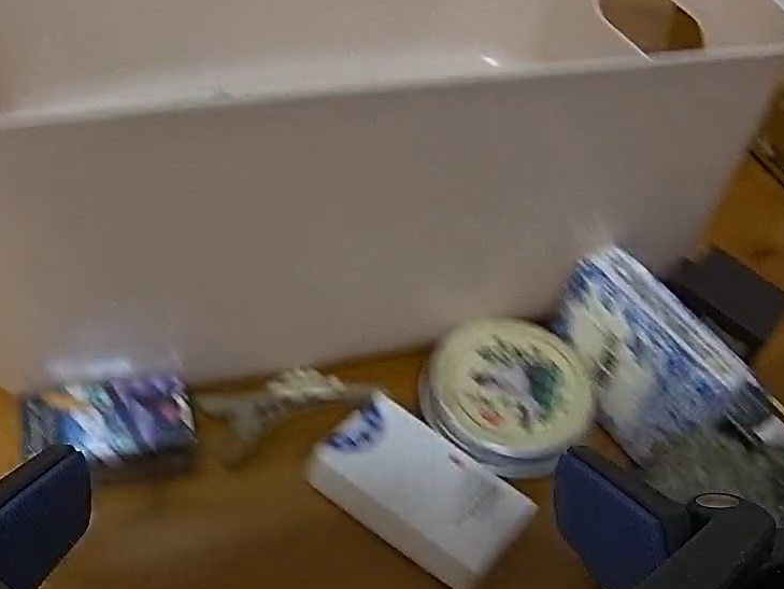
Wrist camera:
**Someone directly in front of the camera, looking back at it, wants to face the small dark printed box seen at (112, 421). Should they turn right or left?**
right

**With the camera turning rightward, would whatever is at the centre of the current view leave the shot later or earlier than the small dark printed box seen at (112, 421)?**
later

